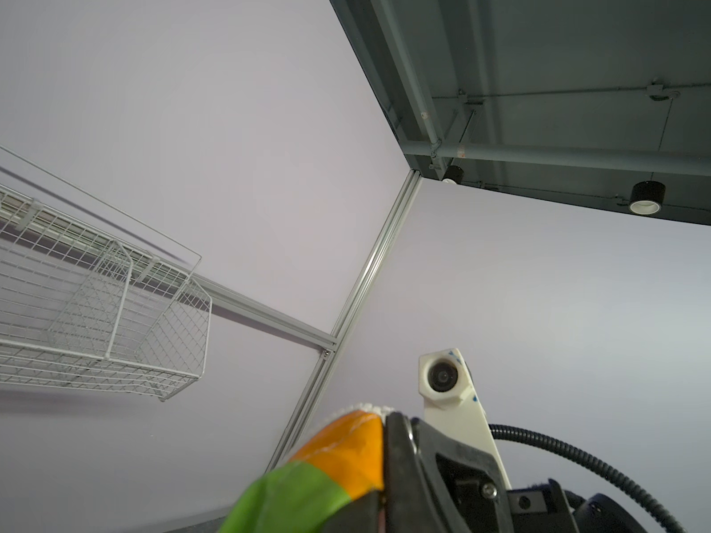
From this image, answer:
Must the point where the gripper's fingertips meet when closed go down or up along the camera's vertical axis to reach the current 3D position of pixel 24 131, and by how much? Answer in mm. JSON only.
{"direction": "up", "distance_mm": 184}

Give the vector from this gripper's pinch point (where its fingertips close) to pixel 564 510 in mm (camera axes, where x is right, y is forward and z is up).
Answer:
(96, 45, -62)

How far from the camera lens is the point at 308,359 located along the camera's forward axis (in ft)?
2.627

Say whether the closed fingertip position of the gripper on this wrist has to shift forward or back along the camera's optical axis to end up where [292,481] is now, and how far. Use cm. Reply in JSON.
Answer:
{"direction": "back", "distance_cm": 2.7}

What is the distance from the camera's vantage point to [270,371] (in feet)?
2.324

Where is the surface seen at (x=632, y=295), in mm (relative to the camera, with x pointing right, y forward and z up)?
(573, 579, -56)

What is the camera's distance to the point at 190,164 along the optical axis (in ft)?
1.537

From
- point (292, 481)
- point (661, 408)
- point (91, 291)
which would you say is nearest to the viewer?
point (292, 481)

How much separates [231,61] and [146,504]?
0.717 meters

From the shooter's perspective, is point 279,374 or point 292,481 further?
point 279,374

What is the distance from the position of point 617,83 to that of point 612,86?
0.040 m

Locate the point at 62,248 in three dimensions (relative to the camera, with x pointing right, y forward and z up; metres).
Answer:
(-0.355, 0.389, 0.021)

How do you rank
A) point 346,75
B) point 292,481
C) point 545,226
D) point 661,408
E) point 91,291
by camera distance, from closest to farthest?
point 292,481 → point 91,291 → point 661,408 → point 346,75 → point 545,226

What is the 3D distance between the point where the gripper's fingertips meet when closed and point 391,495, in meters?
0.031

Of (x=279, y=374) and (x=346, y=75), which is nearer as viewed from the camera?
(x=346, y=75)

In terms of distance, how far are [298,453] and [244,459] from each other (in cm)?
77.2

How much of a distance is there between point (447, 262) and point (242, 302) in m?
0.520

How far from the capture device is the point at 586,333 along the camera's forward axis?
0.590 m

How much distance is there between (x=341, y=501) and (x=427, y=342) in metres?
0.712

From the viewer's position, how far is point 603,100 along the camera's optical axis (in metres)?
2.361

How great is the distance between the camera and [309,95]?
23.64 inches

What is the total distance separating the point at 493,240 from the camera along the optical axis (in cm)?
76.7

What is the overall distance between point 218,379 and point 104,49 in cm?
50.8

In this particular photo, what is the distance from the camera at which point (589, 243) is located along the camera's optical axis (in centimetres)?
65.5

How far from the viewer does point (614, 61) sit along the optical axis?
2103 mm

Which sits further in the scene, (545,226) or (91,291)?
(545,226)

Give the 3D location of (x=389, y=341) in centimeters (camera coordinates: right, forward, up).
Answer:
(9.2, 78.5, -18.5)
